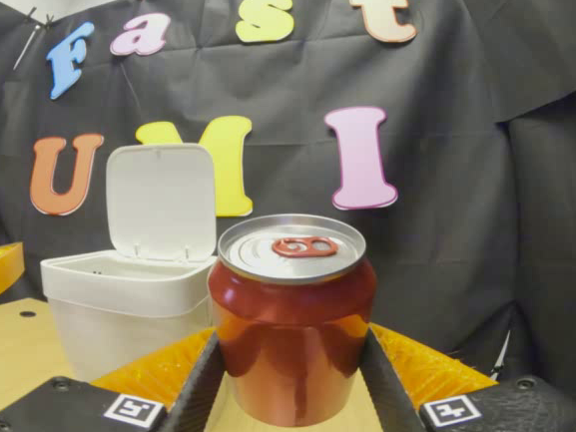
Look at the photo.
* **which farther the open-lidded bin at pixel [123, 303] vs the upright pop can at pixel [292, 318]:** The open-lidded bin
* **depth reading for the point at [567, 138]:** 46 cm
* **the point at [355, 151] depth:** 78 cm
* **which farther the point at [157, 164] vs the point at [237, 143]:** The point at [237, 143]
